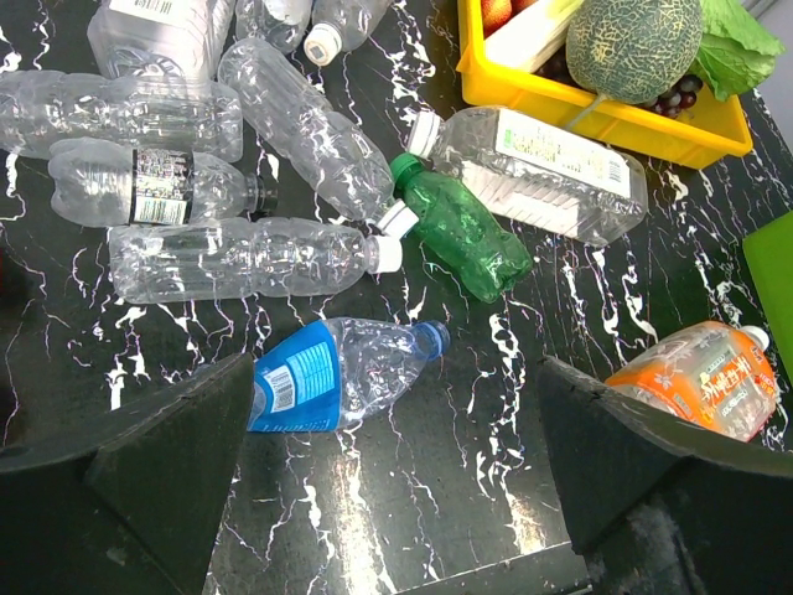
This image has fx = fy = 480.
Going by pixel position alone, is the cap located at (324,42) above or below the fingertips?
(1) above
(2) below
(1)
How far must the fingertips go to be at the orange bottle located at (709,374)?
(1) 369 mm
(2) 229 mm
(1)
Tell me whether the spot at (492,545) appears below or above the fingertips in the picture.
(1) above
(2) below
(2)
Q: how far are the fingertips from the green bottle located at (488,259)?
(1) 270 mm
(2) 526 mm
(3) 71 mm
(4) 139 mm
(1)
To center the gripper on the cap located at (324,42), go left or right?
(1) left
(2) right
(1)
